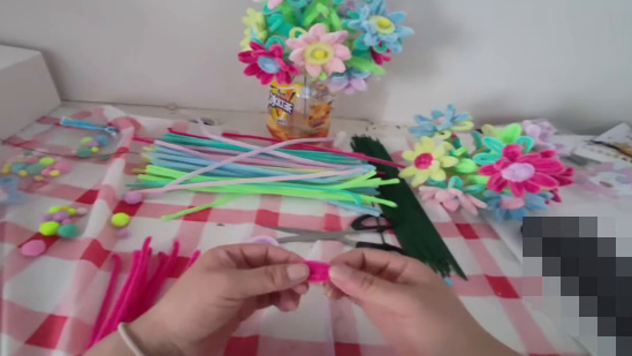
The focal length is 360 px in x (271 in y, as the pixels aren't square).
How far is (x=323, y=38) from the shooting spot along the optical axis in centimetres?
38.0

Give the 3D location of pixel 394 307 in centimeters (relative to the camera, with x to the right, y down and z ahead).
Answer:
(4.8, 10.5, 25.7)

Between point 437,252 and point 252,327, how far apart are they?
0.225 meters

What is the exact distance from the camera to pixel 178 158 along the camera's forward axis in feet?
1.568

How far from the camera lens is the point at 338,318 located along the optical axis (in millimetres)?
357

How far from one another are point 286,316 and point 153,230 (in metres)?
0.184

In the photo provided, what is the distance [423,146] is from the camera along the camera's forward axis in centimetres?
48.5

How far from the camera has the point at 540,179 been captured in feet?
1.417

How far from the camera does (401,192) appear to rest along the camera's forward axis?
0.514 meters

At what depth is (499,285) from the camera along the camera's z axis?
1.375 ft

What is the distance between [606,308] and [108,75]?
772mm

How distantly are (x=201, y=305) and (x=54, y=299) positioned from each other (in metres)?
0.187

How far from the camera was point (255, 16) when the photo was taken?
39.9 cm

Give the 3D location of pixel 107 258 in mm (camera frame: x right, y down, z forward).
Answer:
(-212, 106, 368)

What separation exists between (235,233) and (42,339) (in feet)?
0.643

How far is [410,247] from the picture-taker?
0.442 m

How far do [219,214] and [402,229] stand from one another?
0.726ft

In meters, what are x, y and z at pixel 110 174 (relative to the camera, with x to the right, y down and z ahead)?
(-0.263, -0.006, 0.441)
